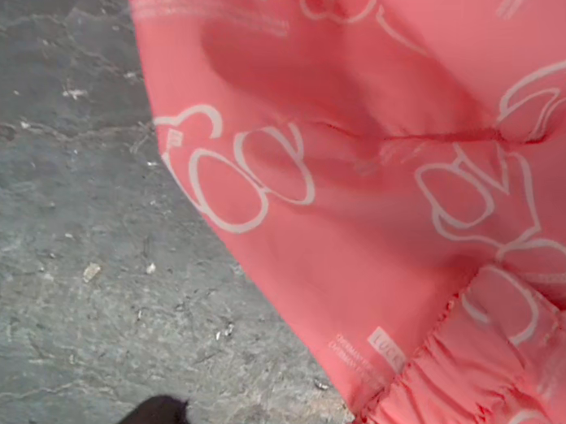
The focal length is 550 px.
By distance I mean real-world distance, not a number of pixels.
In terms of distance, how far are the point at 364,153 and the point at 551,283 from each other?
7.0 cm

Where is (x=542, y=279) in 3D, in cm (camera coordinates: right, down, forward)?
(8.0, 2.0, 15.9)

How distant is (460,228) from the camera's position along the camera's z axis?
16.1 cm

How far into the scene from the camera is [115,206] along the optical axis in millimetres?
206

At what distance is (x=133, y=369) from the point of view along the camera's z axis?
212 mm

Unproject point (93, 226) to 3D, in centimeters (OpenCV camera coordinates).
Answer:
(-5.7, 0.2, 20.8)

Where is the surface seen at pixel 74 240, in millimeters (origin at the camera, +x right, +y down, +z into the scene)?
(-63, 6, 209)

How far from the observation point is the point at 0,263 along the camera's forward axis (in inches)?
8.40

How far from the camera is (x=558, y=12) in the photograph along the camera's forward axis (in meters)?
0.141

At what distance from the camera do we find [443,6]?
0.490ft

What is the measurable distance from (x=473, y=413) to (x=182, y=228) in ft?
0.360

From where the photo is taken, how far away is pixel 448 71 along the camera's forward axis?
0.163m

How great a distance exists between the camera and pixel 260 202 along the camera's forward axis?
0.527 ft

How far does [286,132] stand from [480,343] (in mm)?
79

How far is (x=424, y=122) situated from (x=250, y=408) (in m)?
0.108

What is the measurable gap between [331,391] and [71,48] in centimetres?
13.7

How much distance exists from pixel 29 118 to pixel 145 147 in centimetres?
3.7

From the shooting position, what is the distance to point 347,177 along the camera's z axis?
16.2 centimetres
